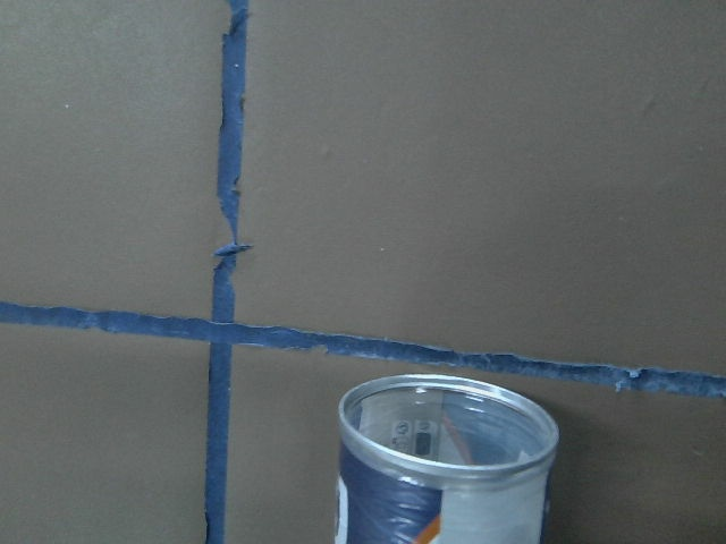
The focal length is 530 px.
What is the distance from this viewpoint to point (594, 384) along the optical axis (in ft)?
0.710

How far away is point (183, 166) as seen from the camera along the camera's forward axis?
22.4 centimetres

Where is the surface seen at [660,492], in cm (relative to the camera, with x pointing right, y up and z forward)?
(12.4, -9.1, 21.9)

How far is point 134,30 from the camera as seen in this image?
0.218 meters

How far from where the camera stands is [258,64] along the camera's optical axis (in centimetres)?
21.5

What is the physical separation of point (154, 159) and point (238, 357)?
9.3cm

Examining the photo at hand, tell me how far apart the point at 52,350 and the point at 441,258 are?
0.182 meters

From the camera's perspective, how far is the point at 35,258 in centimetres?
23.7

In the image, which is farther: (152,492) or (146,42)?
(152,492)

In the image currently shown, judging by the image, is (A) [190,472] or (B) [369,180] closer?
(B) [369,180]

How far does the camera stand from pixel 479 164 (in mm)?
210

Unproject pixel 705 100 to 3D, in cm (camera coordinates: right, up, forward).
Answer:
(12.9, 6.6, 19.8)

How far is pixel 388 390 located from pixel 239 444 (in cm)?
7.4

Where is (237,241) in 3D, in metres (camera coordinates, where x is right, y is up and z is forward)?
(-0.054, 0.014, 0.226)

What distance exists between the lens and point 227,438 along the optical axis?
23.9cm

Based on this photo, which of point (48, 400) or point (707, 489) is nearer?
point (707, 489)

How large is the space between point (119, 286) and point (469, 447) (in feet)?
0.548

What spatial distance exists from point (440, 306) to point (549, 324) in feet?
0.146

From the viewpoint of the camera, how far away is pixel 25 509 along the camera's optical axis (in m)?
0.256

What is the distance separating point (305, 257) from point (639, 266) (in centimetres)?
13.4

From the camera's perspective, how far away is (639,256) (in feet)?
0.682
